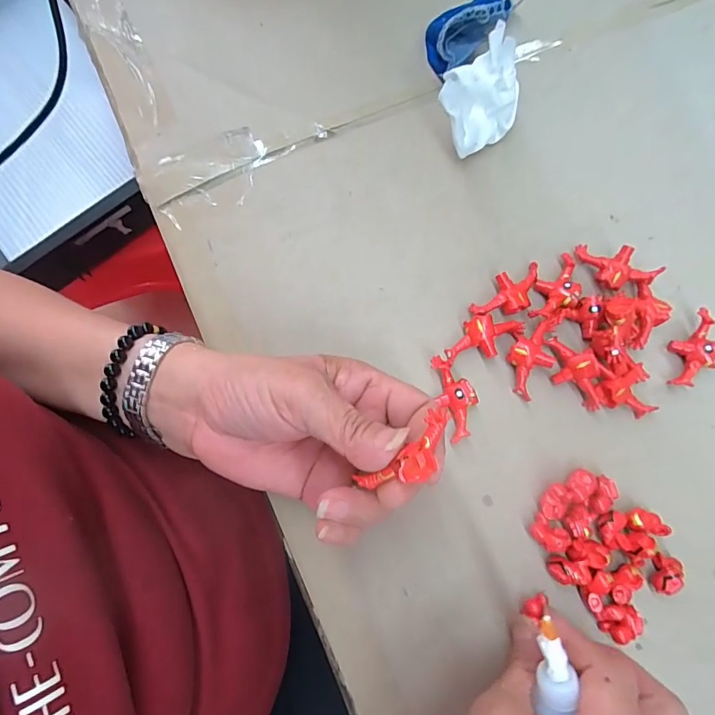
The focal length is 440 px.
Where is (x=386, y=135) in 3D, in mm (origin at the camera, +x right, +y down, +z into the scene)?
(19, -150, 304)

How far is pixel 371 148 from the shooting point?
11.80 inches

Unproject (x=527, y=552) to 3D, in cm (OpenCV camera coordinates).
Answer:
(9.6, 11.0, 24.7)

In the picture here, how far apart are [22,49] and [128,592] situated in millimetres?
748

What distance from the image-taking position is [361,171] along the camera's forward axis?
296 mm

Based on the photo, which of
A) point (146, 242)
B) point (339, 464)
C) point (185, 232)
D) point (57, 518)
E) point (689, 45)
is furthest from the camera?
point (146, 242)

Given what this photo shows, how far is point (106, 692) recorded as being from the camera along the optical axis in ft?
0.550

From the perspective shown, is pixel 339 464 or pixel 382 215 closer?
pixel 339 464

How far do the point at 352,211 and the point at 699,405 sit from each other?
24.4 centimetres

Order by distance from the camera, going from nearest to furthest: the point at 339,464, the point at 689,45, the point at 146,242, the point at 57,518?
the point at 57,518
the point at 339,464
the point at 689,45
the point at 146,242

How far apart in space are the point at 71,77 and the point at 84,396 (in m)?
0.483

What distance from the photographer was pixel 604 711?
0.173 meters

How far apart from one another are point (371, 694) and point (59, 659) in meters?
0.160

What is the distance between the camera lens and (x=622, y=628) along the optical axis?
22.9 cm

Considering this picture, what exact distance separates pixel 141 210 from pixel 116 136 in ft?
0.464

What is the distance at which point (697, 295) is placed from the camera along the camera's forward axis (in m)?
0.287

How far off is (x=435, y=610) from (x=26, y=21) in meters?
0.844

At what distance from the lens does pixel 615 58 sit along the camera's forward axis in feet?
1.052

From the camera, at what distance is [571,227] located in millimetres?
290

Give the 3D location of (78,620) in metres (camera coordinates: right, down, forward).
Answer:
(-0.112, 0.105, 0.171)

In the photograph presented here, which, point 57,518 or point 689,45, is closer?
point 57,518

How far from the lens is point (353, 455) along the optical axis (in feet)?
0.617

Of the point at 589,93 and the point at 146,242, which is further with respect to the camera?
the point at 146,242
